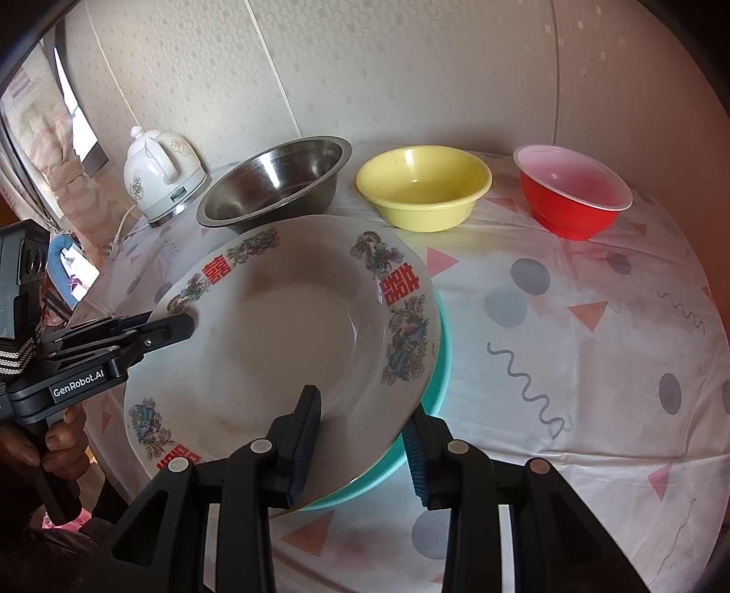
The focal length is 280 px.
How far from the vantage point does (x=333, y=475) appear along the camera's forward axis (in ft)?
0.31

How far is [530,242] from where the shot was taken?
7.54 inches

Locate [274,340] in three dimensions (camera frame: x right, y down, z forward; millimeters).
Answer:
(-54, 14, 175)

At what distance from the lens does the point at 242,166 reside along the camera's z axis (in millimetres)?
294

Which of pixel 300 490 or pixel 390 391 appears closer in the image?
pixel 300 490

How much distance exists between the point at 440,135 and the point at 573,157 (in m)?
0.20

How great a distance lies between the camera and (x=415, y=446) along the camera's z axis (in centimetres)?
8.5

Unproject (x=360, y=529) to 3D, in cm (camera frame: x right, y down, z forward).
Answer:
(0.0, 11.0, 11.6)

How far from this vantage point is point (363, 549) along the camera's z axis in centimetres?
10.9

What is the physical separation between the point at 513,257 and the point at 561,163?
0.13m

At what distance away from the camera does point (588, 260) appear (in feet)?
0.55

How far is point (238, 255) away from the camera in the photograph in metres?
0.20

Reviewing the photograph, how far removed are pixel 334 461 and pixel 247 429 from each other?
0.07 m

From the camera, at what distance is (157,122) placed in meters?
0.37

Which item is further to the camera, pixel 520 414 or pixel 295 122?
pixel 295 122

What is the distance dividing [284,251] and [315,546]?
0.19m

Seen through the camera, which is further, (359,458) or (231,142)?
(231,142)

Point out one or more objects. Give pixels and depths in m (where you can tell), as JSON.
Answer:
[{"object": "patterned tablecloth", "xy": [571, 342], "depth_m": 0.142}, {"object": "teal plate", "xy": [437, 366]}, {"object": "white plate", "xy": [284, 327], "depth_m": 0.178}, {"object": "yellow bowl", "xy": [424, 187], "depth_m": 0.252}, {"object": "white electric kettle", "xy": [160, 174], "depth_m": 0.337}, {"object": "steel bowl", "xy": [273, 183], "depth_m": 0.315}]
